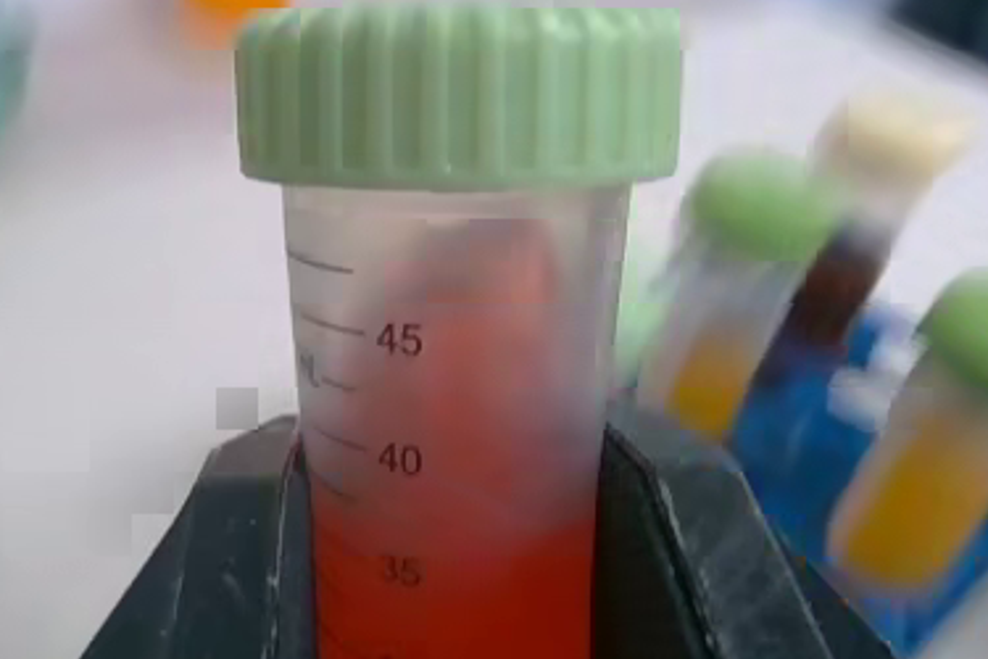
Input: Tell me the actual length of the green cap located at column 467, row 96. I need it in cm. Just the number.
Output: 3.0
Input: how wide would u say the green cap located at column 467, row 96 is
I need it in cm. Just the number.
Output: 1.1
